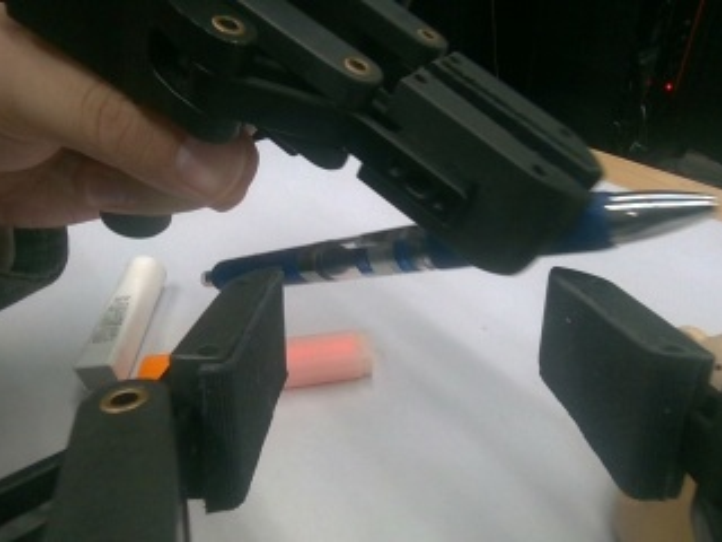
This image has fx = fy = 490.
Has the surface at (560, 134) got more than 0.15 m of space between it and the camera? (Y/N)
N
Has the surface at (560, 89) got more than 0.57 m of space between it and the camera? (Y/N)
Y
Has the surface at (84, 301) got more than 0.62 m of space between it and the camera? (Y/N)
N
